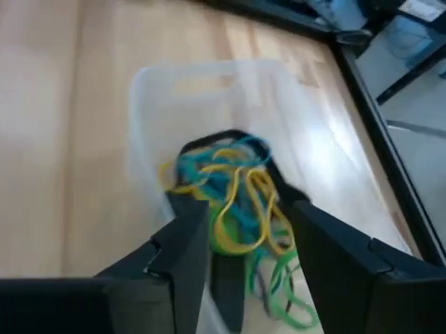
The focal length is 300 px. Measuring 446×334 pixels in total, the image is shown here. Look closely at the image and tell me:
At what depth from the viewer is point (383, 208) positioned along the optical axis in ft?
1.110

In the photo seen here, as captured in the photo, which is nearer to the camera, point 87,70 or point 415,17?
point 87,70

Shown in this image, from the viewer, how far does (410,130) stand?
223.2 cm

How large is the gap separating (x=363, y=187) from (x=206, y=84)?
211 mm

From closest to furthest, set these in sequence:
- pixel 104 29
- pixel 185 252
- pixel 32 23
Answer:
pixel 185 252 < pixel 32 23 < pixel 104 29

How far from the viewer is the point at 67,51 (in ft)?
0.855

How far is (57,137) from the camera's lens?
0.727ft

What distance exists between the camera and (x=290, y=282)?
240mm

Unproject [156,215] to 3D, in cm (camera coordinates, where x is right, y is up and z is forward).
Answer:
(-4.9, -3.6, 22.5)

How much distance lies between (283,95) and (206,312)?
254mm

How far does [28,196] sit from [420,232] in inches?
14.77

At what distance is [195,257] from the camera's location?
0.076m

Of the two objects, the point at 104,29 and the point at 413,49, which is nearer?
the point at 104,29

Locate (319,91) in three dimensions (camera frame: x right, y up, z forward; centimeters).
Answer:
(13.0, 10.1, 39.8)

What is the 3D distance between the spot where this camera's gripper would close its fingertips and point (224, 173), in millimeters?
114

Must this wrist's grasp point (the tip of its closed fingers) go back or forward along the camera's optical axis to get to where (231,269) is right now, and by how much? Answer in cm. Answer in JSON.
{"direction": "forward", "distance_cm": 9.3}

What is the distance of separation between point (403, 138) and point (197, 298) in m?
2.450

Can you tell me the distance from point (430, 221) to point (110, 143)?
1.136ft

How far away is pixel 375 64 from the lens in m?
2.409

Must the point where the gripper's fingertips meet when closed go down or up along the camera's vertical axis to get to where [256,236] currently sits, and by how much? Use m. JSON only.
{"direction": "down", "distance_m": 0.029}

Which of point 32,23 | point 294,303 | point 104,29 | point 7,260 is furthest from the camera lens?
point 104,29

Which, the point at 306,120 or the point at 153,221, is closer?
the point at 153,221

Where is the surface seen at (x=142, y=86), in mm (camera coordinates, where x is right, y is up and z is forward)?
(-73, 73, 277)

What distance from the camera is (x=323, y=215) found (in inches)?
3.66

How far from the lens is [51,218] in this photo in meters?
0.195

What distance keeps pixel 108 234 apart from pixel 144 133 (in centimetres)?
8.8

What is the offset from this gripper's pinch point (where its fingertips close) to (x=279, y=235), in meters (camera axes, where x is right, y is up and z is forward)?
(0.029, -0.032, 0.112)
